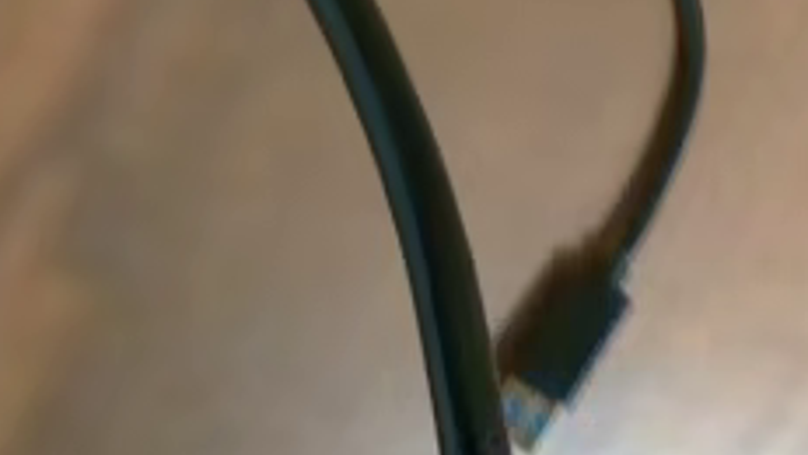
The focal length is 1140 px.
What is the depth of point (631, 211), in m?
0.248
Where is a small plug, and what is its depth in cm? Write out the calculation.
Position in the image: (561, 327)
Endpoints: (507, 319), (589, 367)
Apparent span = √((589 − 507)² + (367 − 319)²) = 95 px
Physical span ≈ 2.1 cm
Depth = focal length × physical span ÷ apparent span = 1140 × 2.1 ÷ 95 = 25.2 cm
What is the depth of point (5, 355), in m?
0.222
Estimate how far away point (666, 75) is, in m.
0.246
